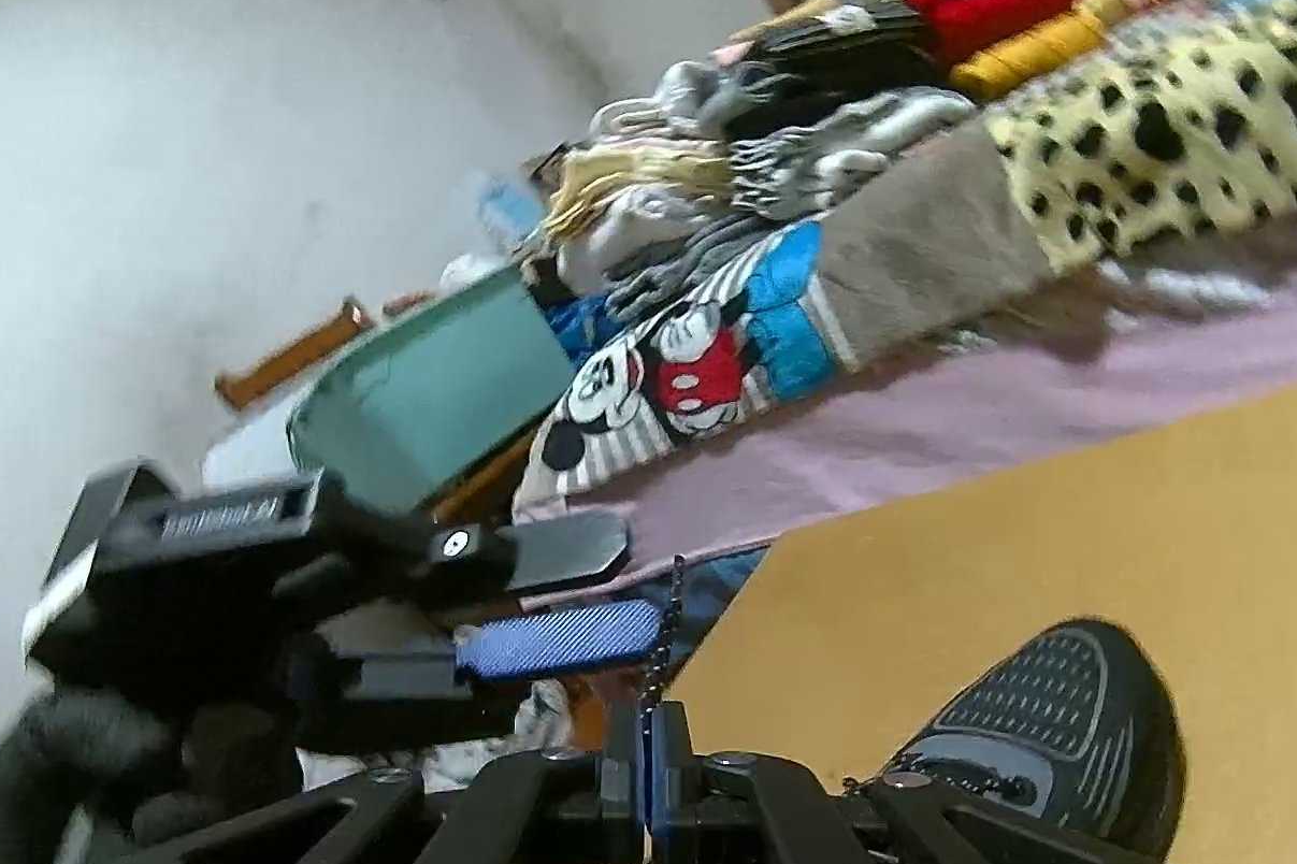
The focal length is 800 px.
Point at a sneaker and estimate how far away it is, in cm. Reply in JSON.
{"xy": [1068, 734], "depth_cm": 22.3}
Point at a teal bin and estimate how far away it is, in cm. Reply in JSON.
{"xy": [441, 385], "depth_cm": 138.0}
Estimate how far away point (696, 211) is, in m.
0.784
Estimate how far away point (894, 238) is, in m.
0.545
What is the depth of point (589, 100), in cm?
256.4
